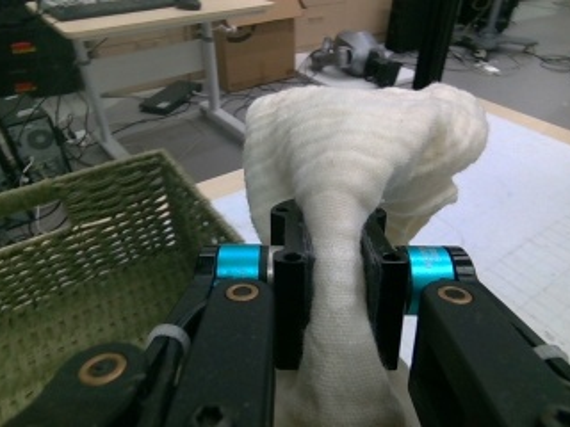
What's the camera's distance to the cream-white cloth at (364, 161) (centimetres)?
10.0cm
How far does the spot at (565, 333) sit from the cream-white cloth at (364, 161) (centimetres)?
34.6cm
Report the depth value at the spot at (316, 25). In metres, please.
2.864m
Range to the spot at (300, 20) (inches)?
109.3in
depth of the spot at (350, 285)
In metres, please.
0.087m
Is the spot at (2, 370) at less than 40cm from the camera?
yes
